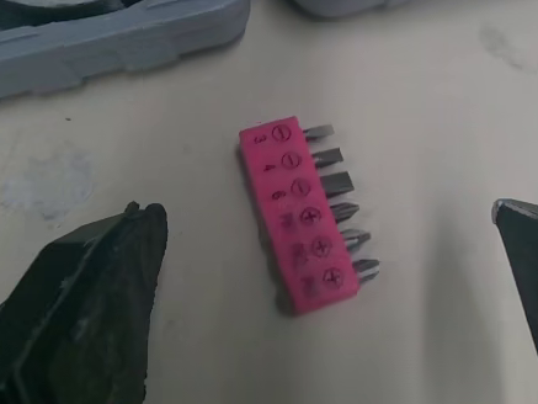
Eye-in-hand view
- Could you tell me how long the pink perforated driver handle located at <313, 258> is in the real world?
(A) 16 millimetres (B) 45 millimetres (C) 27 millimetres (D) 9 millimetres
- (B)
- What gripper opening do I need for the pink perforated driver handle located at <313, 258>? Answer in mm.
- 15 millimetres
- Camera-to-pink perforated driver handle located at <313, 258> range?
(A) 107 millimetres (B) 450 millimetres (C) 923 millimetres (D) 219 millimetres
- (A)
